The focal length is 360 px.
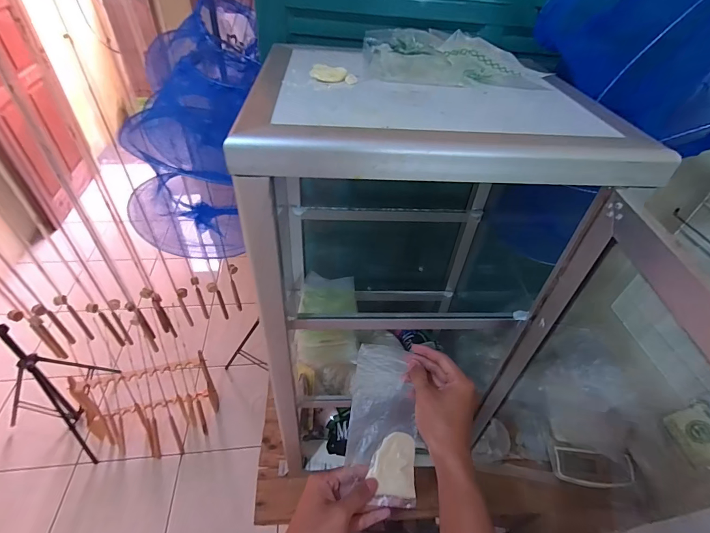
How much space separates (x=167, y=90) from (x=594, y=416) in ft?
3.40

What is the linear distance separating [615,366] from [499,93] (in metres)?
0.68

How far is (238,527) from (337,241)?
3.705ft

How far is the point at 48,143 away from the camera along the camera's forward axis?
841 mm

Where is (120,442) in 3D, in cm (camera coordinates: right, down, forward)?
(-92.7, 69.8, 143.8)

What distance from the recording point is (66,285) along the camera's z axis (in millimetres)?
1077

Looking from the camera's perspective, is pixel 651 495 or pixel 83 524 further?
pixel 83 524

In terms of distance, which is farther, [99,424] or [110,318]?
[99,424]

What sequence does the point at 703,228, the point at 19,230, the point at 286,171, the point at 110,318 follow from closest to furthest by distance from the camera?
the point at 286,171 → the point at 703,228 → the point at 19,230 → the point at 110,318

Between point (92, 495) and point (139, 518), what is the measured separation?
201 millimetres

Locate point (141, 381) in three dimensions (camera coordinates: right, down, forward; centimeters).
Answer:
(-81.6, 43.8, 138.5)

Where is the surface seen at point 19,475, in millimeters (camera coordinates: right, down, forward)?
(-1257, 781, 1359)

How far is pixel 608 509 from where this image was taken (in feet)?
2.30

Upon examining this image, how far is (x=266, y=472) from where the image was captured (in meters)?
0.73

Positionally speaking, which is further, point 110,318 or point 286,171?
point 110,318

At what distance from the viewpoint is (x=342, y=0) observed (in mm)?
519

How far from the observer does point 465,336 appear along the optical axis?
89.0 centimetres

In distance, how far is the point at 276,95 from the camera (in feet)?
1.09

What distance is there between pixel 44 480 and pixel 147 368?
1.843 feet

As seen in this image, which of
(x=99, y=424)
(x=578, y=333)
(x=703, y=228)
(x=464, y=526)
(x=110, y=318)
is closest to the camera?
(x=464, y=526)

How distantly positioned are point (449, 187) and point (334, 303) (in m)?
0.35

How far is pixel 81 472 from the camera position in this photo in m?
1.38

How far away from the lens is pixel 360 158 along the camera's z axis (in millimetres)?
279
